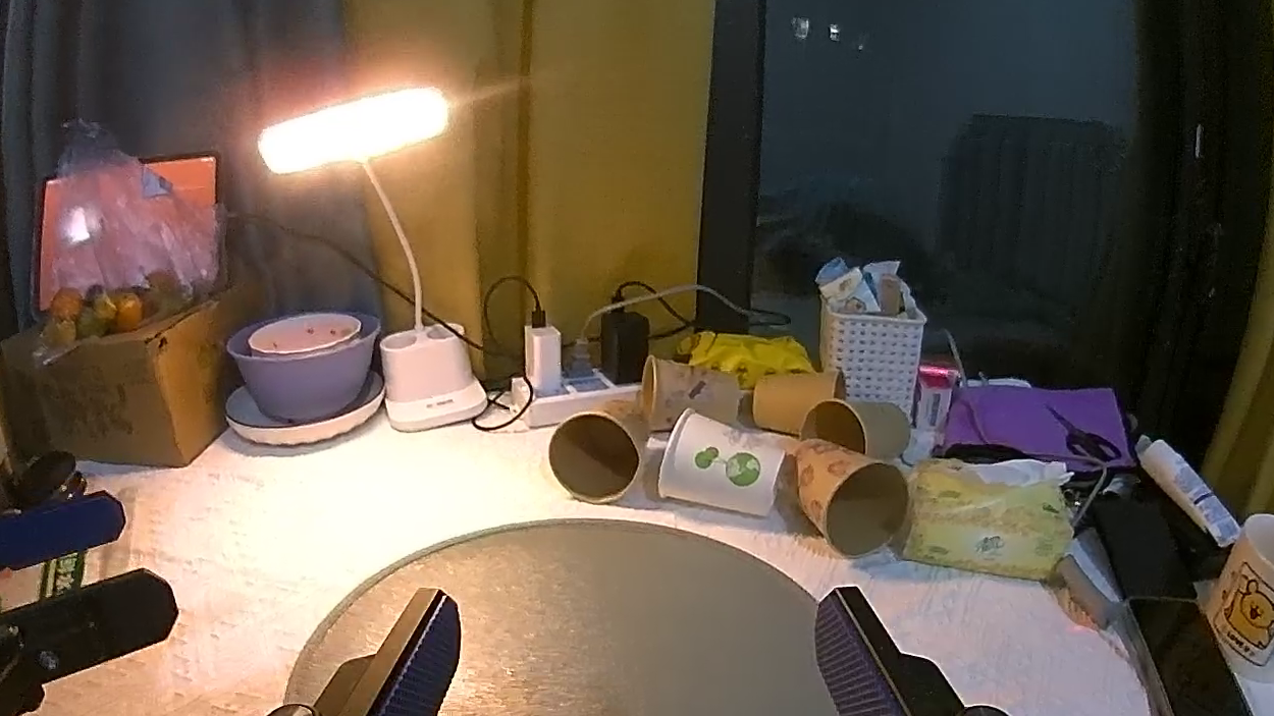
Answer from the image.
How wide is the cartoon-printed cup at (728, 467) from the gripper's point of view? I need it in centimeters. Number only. 8.2
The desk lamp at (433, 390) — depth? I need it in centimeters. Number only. 61.7
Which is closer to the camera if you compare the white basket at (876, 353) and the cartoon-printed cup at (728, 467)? cartoon-printed cup
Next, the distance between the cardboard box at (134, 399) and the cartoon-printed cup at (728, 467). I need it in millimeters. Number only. 525
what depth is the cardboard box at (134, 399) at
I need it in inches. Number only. 17.1
